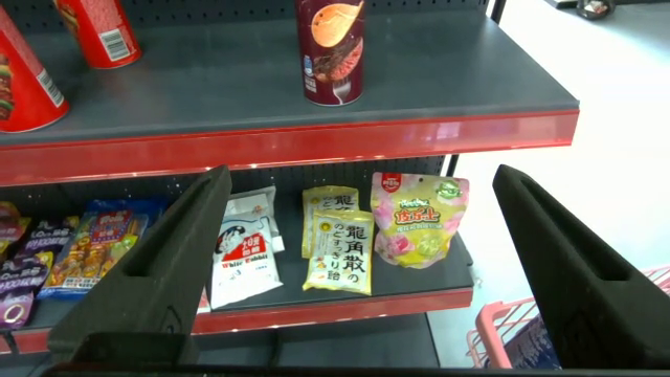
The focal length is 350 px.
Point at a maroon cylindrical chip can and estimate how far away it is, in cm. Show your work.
Pixel: (332, 47)
Edge pixels: (300, 52), (362, 52)
Size in pixels = 362 - 300 = 62 px
Actual size ~ 6.1 cm
Depth = focal length * actual size / size in pixels = 350 * 6.1 / 62 = 34.4 cm
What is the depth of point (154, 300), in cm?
7.4
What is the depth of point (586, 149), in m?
1.741
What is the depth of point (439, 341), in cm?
107.5
